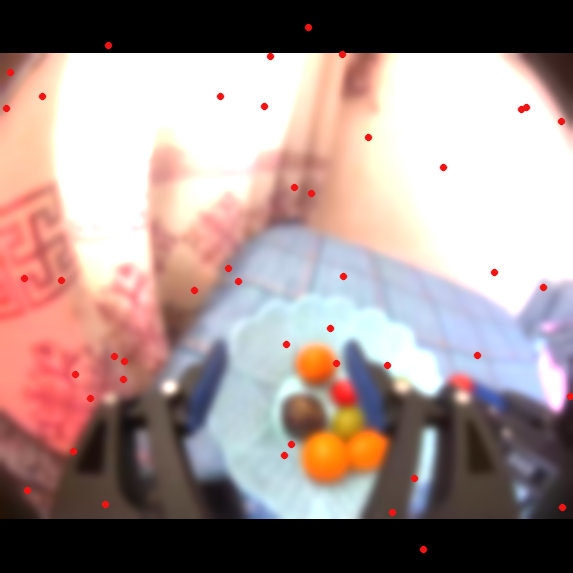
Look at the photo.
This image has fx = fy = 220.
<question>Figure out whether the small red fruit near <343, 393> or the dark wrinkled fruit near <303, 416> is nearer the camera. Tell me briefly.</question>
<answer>Should be the dark wrinkled fruit.</answer>
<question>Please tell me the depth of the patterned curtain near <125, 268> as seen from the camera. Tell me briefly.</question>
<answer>0.127 metres from the camera.</answer>
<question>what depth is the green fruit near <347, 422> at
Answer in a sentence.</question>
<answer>I'd estimate 0.153 metres.</answer>
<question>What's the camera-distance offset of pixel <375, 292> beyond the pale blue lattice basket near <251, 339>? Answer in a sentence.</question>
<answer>Depth difference is 0.161 metres.</answer>
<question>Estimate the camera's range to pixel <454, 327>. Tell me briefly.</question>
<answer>0.320 metres.</answer>
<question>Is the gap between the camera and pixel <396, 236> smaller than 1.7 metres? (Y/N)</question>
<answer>Y.</answer>
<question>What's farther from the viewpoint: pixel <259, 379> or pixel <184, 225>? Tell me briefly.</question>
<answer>Looks like pixel <184, 225>.</answer>
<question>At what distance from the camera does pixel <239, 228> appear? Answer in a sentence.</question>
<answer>That's 0.370 metres.</answer>
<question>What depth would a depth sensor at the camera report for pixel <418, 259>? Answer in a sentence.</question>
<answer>The camera is 1.044 metres from pixel <418, 259>.</answer>
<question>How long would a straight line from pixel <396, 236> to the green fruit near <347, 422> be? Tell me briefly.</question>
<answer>Straight line: 1.095 metres.</answer>
